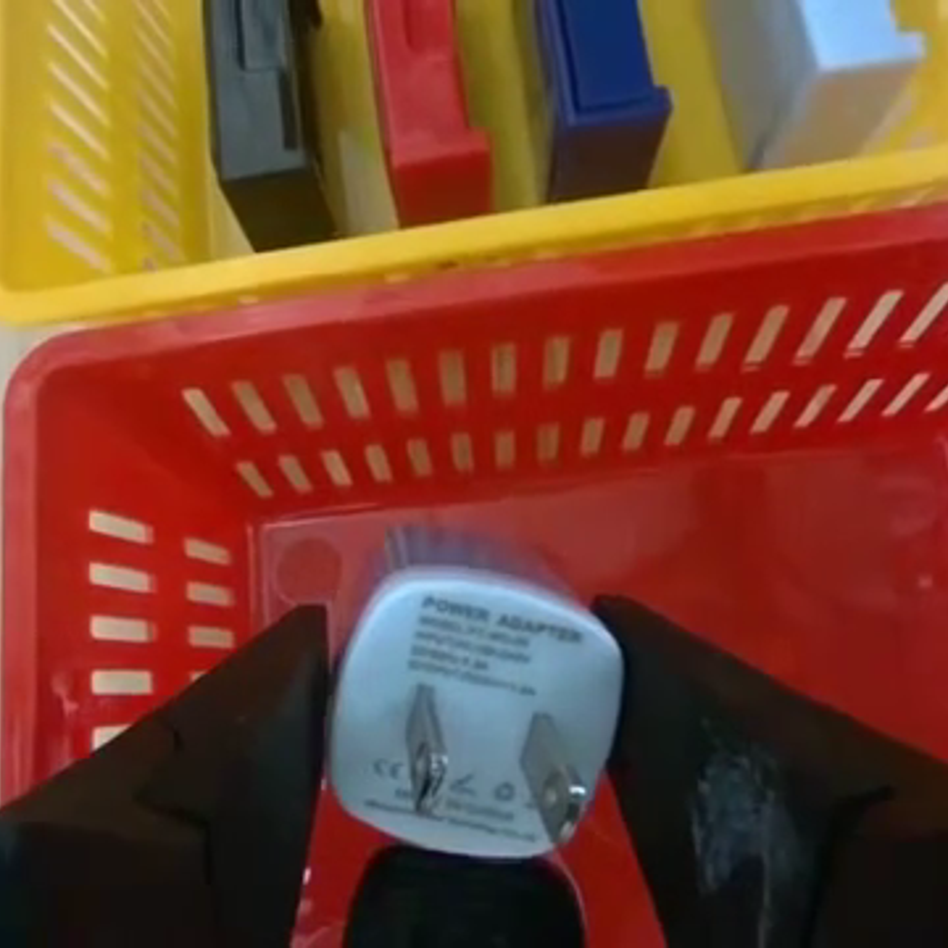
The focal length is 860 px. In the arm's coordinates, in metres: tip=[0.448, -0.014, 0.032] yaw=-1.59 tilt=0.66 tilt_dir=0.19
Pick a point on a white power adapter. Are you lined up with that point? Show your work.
White power adapter: pixel (467, 712)
Spot straight below the gripper: (468, 630)
Offset right in the picture ≈ 0.001 m
Offset up in the picture ≈ -0.011 m
Picture right, in the arm's axes = (cos(yaw), sin(yaw)) = (cos(-1.59), sin(-1.59)) = (-0.019, -1.000)
Picture up, in the arm's axes = (-sin(yaw), cos(yaw)) = (1.000, -0.019)
Move = offset right * picture right + offset up * picture up = 0.001 * (-0.019, -1.000) + (-0.011) * (1.000, -0.019) = (-0.011, -0.001) m
New position = tip + move = (0.448, -0.014) + (-0.011, -0.001) = (0.437, -0.015) m
Distance to move = sqrt((-0.011)^2 + (-0.001)^2) = 0.011 m
Lined up (within 0.02 m)? 0.011 < 0.02, so yes
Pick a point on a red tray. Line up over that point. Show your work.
Red tray: pixel (146, 451)
Spot straight below the gripper: (468, 630)
Offset right in the picture ≈ -0.045 m
Offset up in the picture ≈ 0.026 m
Picture right, in the arm's axes = (cos(yaw), sin(yaw)) = (cos(-1.59), sin(-1.59)) = (-0.019, -1.000)
Picture up, in the arm's axes = (-sin(yaw), cos(yaw)) = (1.000, -0.019)
Move = offset right * picture right + offset up * picture up = -0.045 * (-0.019, -1.000) + 0.026 * (1.000, -0.019) = (0.027, 0.045) m
New position = tip + move = (0.448, -0.014) + (0.027, 0.045) = (0.475, 0.031) m
Distance to move = sqrt(0.027^2 + 0.045^2) = 0.052 m
Lined up before moving (within 0.02 m)? 0.052 >= 0.02, so no
